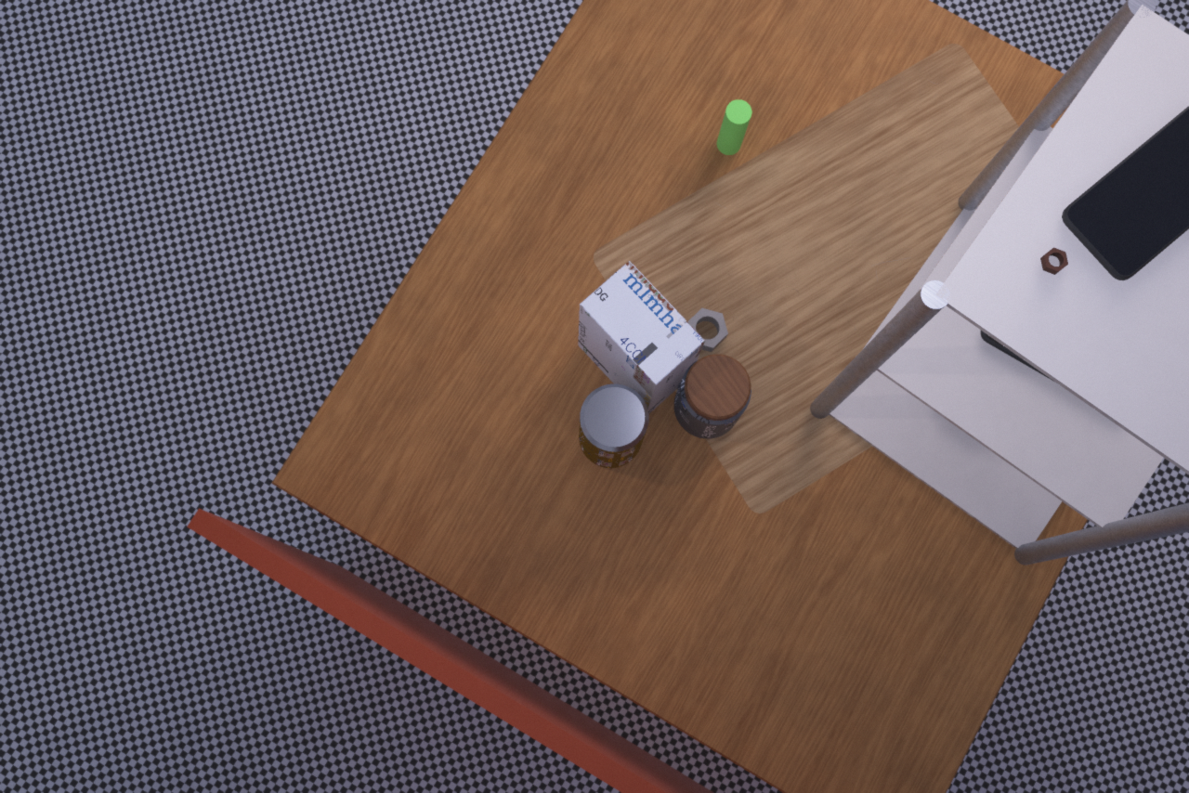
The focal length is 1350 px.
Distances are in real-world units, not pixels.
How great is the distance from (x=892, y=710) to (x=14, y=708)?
1.335 metres

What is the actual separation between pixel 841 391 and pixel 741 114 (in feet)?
1.031

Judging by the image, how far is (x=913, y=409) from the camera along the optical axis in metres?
1.414

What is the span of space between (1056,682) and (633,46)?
1.184 m

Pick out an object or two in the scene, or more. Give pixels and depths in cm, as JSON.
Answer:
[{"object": "box", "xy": [637, 336], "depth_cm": 125.5}, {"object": "cylinder", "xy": [734, 126], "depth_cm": 139.3}]

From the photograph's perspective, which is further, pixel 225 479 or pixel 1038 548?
pixel 225 479

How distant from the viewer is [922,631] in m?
1.377

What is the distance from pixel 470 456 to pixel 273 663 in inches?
31.16

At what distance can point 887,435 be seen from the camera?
1408 millimetres

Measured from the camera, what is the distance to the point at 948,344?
1.198 m

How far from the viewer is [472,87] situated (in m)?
2.206

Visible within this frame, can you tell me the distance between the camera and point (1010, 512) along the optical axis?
1395 millimetres

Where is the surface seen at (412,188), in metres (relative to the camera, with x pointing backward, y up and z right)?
(-2.171, 0.335, -0.292)

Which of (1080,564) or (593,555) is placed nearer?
(593,555)

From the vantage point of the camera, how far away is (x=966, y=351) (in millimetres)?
1197

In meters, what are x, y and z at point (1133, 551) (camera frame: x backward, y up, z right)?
(-2.083, -0.238, 0.831)

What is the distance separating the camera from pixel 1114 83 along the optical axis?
1008 millimetres

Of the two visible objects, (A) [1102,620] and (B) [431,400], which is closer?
(B) [431,400]
